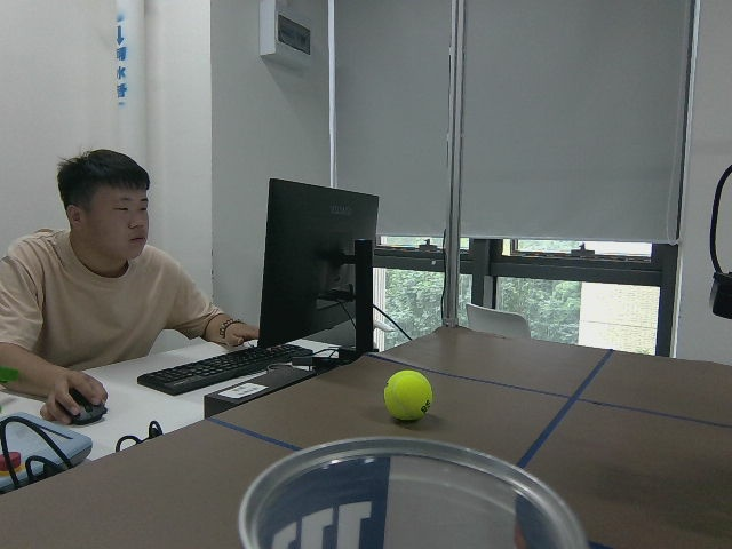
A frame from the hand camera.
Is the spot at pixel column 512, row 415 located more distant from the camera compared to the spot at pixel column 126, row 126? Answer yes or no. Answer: No.
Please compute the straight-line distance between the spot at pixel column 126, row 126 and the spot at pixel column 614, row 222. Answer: As the crow flies, the spot at pixel column 126, row 126 to the spot at pixel column 614, row 222 is 2.15 metres.
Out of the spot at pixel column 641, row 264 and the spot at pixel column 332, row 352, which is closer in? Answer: Looking at the spot at pixel column 641, row 264 and the spot at pixel column 332, row 352, what sits nearer the lens is the spot at pixel column 332, row 352.
